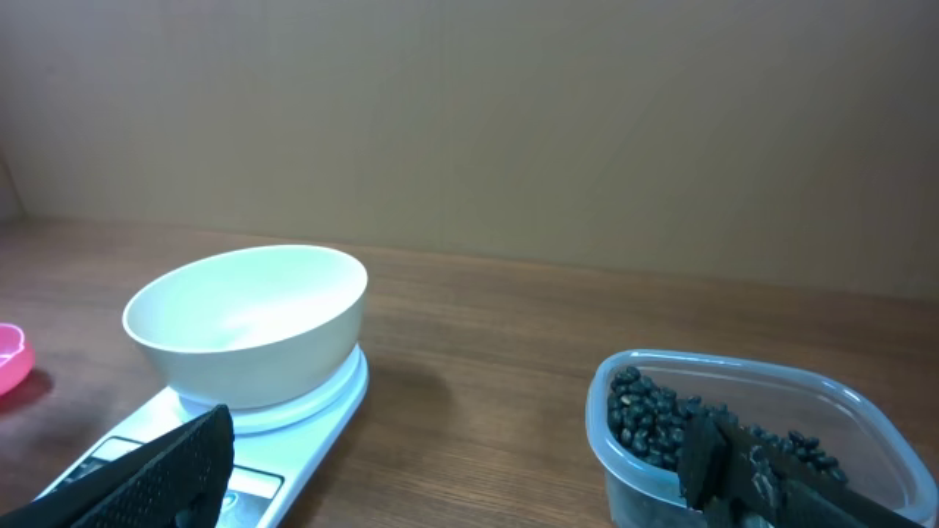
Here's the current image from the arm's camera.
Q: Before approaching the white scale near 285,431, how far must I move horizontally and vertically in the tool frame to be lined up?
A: Left by 12.4 centimetres and down by 16.8 centimetres.
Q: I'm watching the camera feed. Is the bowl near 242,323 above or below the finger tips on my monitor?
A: Above.
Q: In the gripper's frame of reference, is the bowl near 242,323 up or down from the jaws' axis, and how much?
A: Down by 14.3 centimetres.
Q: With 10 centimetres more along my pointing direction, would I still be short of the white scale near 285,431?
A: Yes.
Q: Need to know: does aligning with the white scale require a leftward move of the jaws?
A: Yes.
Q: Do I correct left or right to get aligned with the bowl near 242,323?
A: left
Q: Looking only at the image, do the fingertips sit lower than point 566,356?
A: Yes.
